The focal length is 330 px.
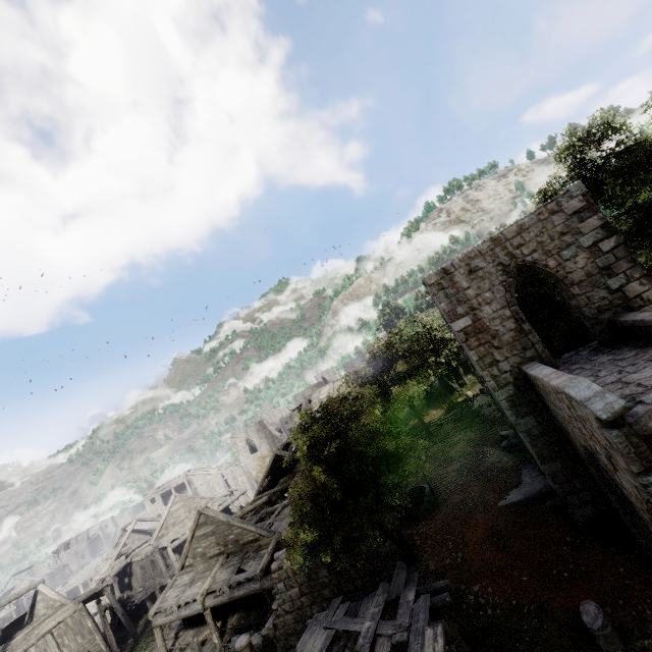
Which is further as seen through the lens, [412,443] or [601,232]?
[412,443]

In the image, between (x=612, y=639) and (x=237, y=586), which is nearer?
(x=612, y=639)

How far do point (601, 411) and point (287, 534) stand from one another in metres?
10.8

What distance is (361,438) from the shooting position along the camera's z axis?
11430mm

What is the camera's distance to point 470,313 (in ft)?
40.4

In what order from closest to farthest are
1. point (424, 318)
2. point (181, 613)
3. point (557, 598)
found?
point (557, 598)
point (181, 613)
point (424, 318)

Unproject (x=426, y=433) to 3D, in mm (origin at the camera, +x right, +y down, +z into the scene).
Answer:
(7609, 8149, 24719)

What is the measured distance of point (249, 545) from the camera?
1950 cm

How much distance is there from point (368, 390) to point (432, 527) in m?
6.54

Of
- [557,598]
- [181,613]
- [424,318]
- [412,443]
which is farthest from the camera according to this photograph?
[424,318]

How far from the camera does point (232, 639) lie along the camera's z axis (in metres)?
14.6

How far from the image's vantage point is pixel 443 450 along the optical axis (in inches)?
832

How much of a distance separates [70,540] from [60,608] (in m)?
64.7

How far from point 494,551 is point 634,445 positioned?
867cm

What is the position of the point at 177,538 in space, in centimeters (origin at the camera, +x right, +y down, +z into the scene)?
(-1603, 2297, 3525)

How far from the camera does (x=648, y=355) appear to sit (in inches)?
338

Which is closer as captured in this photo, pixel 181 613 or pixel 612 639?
pixel 612 639

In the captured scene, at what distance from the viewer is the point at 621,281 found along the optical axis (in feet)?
35.4

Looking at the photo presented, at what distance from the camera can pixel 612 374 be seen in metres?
8.61

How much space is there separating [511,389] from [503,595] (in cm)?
664

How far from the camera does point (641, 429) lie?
19.9ft

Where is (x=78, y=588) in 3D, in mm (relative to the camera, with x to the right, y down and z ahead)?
(-41230, 43780, 54406)

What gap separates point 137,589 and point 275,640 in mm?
26315
